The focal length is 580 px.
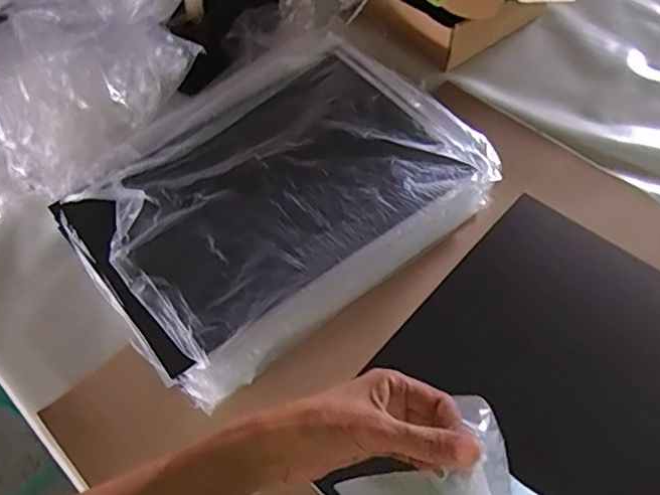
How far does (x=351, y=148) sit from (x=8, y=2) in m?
0.41

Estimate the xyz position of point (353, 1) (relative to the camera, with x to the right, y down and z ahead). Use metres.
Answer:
(0.031, -0.330, 0.777)

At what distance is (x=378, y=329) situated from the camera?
568mm

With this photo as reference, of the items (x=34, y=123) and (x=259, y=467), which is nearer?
(x=259, y=467)

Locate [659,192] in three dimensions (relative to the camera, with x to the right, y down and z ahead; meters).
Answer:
(0.369, -0.062, 0.670)

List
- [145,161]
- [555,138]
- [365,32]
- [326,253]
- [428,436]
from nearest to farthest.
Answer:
[428,436], [326,253], [145,161], [555,138], [365,32]

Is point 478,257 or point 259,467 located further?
point 478,257

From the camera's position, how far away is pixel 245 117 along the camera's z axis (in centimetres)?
67.2

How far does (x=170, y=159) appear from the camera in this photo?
63.5cm

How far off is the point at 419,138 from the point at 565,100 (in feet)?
0.79

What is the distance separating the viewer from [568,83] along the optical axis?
774mm

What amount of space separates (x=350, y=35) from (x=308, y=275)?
40.8 cm

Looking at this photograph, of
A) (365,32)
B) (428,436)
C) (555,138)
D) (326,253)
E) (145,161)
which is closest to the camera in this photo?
(428,436)

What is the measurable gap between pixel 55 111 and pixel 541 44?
2.094ft

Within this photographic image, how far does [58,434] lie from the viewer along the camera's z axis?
52.8cm

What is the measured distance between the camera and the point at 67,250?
0.64 m

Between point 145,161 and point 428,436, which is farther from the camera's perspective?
point 145,161

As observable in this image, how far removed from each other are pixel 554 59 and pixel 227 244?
1.716ft

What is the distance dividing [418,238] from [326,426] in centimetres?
30.2

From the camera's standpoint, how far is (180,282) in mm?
552

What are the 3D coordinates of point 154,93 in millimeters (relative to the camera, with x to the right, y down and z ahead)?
(-203, -179, 659)

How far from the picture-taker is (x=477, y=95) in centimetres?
76.5

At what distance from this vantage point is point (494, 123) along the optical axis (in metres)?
0.72
